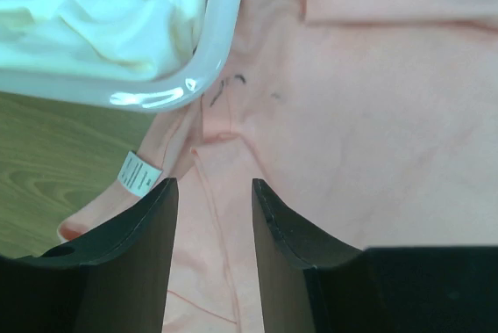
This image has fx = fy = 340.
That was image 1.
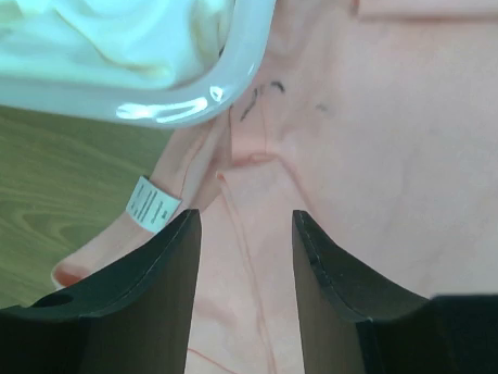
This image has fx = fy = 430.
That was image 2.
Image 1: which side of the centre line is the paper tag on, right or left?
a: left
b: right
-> a
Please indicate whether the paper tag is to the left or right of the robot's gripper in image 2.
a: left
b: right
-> a
